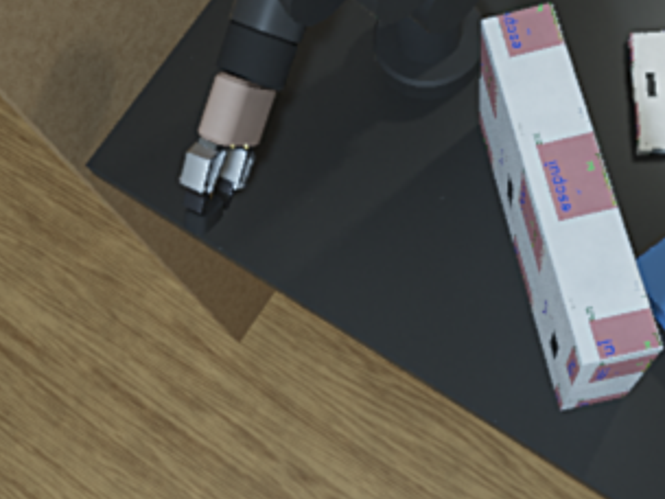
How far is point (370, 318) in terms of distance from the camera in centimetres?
94.8

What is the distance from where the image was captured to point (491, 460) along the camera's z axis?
1644 mm

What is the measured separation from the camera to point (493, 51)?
810mm

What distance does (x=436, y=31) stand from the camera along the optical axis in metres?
0.89

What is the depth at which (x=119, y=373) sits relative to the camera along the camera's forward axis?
1.78 metres

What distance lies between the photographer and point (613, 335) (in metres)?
0.72
